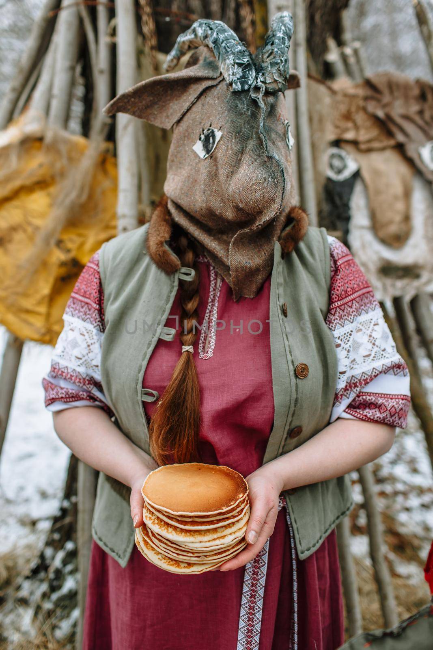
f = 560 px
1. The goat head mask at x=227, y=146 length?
approx. 0.400 m
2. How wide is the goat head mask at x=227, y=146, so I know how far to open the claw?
approx. 0.266 m
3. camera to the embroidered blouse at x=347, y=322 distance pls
approx. 0.861 m
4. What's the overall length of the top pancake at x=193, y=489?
approx. 0.137 m
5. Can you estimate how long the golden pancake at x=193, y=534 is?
approx. 0.125 m
